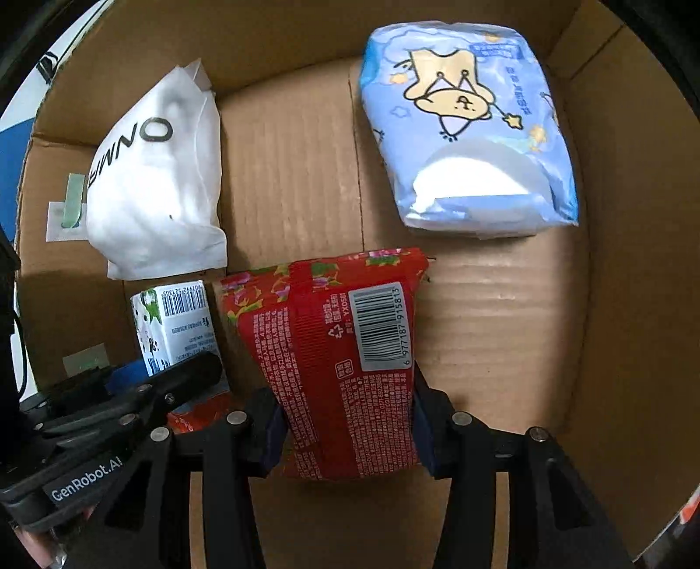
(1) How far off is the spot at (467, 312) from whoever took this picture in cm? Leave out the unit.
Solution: 11.8
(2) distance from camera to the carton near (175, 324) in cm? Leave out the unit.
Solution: 11.8
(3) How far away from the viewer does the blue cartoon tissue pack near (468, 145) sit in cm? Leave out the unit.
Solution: 7.7
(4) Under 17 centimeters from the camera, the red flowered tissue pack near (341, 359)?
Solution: yep
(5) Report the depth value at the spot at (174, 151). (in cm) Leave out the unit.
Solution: 9.1
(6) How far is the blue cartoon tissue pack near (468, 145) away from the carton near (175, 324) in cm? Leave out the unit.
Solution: 15.3
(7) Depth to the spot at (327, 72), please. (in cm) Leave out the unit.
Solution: 11.1
